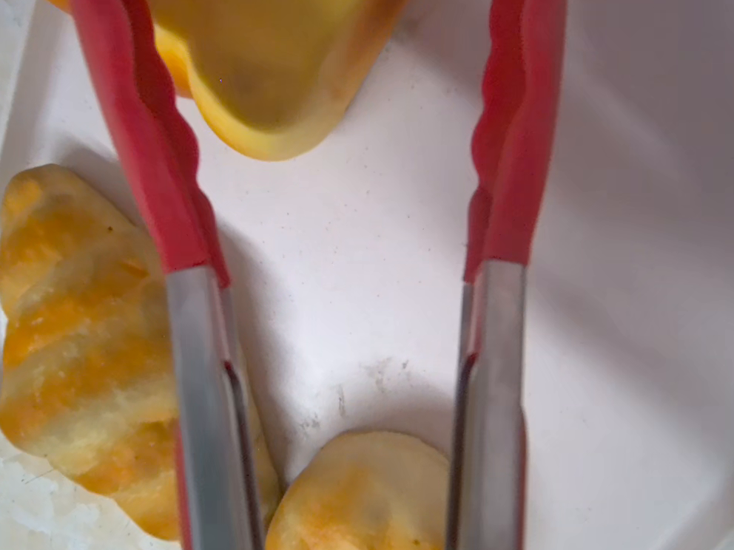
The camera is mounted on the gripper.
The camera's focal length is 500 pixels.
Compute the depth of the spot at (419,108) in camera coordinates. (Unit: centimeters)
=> 16 cm
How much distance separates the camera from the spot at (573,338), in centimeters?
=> 16 cm
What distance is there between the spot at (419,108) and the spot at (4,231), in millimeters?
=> 139 mm
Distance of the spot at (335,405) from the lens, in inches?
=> 7 in
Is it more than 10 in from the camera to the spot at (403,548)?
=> no
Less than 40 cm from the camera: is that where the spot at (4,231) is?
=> yes
